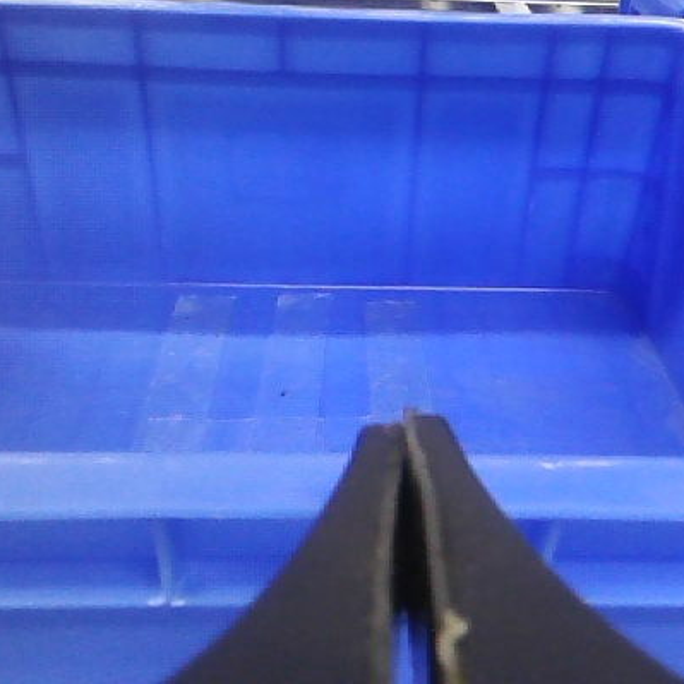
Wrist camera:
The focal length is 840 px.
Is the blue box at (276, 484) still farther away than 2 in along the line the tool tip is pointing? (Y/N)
N.
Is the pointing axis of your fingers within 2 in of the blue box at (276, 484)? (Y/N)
Y.
